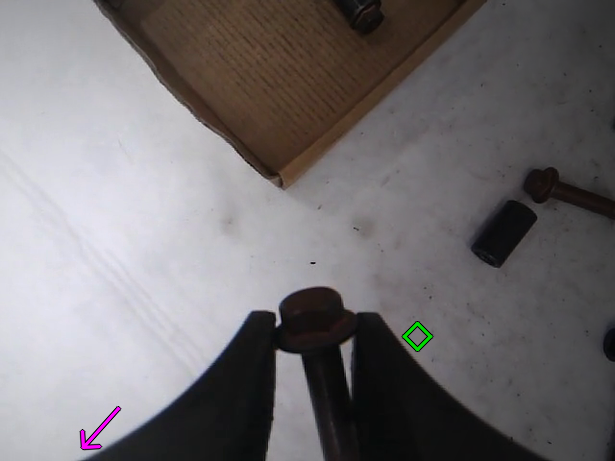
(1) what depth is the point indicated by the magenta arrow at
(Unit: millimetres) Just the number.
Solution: 250
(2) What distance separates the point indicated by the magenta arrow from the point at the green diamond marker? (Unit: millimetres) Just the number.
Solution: 185
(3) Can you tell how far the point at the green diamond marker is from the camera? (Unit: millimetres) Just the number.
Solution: 257
